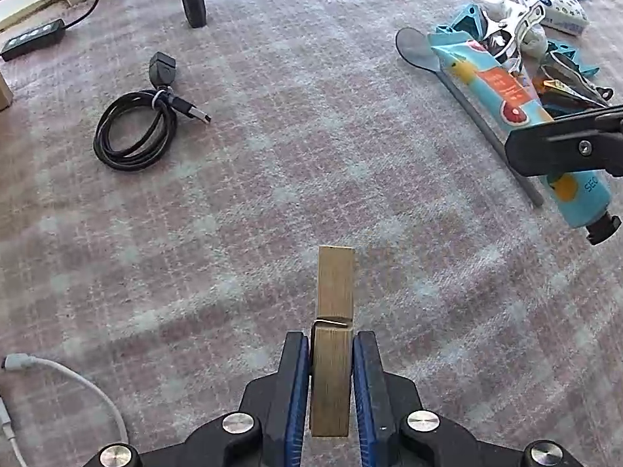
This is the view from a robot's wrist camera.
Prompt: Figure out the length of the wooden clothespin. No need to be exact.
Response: approx. 0.06 meters

